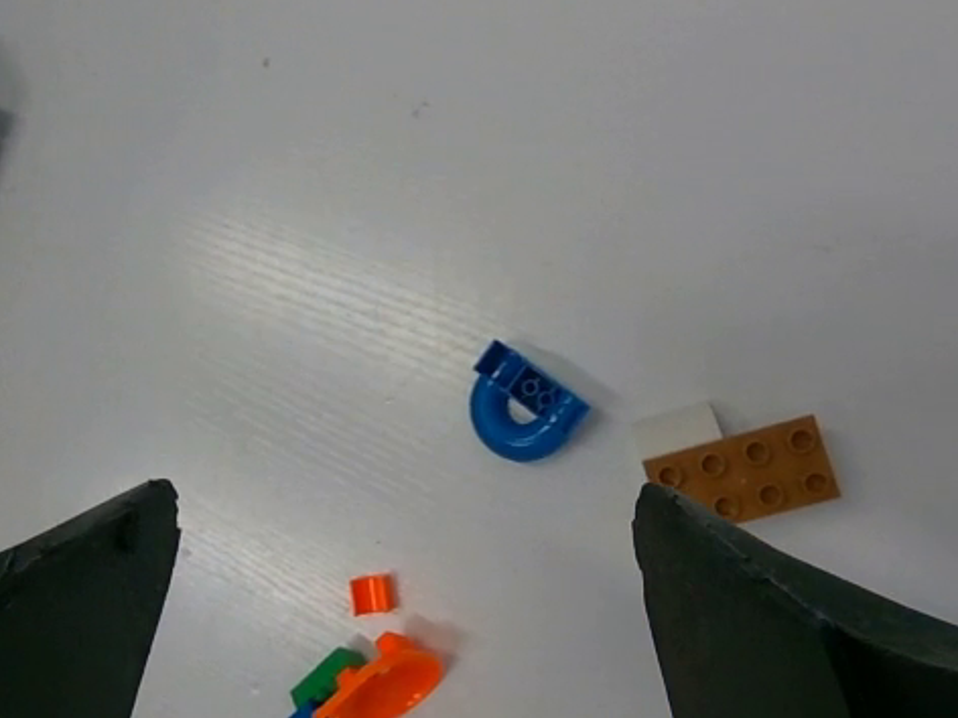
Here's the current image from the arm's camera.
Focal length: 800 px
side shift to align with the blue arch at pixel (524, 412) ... 44 mm to the right
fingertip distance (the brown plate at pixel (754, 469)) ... 187 mm
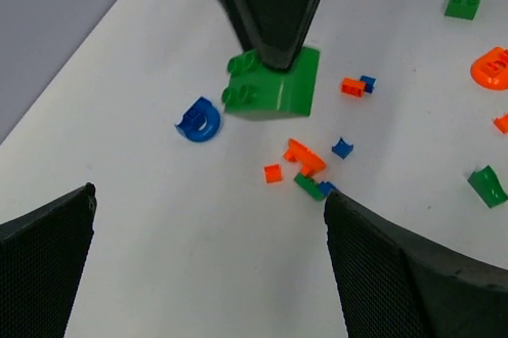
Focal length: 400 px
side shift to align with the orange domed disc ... 285 mm to the right
